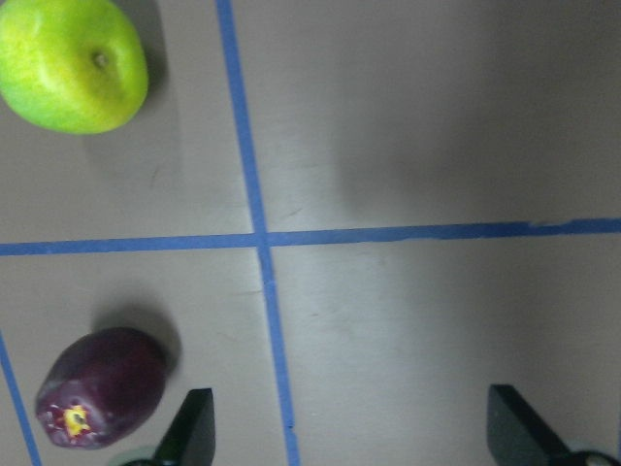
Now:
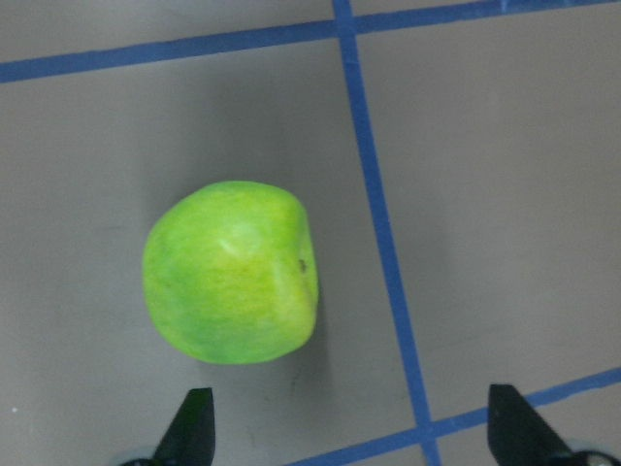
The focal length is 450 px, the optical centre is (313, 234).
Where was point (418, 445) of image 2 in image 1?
[254, 247]
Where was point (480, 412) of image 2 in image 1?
[314, 233]
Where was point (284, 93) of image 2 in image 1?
out of view
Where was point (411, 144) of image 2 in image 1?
out of view
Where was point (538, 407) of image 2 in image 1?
[371, 241]
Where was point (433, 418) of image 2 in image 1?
[269, 229]
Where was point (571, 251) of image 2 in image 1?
[427, 92]
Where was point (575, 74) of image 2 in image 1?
out of view
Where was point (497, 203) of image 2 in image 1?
[346, 30]
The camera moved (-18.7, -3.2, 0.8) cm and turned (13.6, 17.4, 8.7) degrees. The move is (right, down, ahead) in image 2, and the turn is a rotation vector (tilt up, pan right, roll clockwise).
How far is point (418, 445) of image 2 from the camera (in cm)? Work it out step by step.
In image 1: (254, 247)
Lens distortion: small
With the camera's turn undone = (254, 247) rotated by (-13.6, -17.4, -8.7) degrees = (111, 385)
Disparity in x = 111 - 418 = -307 px
Pixels from centre = 111 - 313 = -202 px
Depth = (focal length * move right - pixels from centre * move ahead) / disparity = (450 * (-18.7) - (-202) * 0.8) / (-307) = (-8415 - (-161.6)) / (-307) = -8253.4 / (-307) = 26.9 cm
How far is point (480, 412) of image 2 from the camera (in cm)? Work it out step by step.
In image 1: (314, 233)
Lens distortion: small
With the camera's turn undone = (314, 233) rotated by (-13.6, -17.4, -8.7) degrees = (179, 356)
Disparity in x = 179 - 480 = -301 px
Pixels from centre = 179 - 313 = -134 px
Depth = (focal length * move right - pixels from centre * move ahead) / disparity = (450 * (-18.7) - (-134) * 0.8) / (-301) = (-8415 - (-107.2)) / (-301) = -8307.8 / (-301) = 27.6 cm
